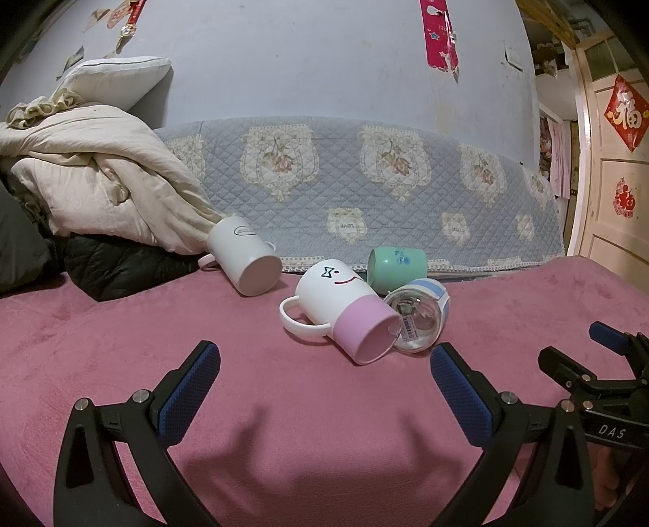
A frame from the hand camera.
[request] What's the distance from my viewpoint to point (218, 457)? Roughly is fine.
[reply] 12 cm.
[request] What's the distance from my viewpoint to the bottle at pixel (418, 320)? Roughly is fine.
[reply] 27 cm.
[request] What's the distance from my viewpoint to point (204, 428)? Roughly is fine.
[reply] 14 cm.
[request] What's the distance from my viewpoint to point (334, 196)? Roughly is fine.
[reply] 57 cm.
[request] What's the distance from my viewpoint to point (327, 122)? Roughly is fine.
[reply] 55 cm.
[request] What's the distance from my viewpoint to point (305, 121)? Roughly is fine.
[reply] 55 cm.
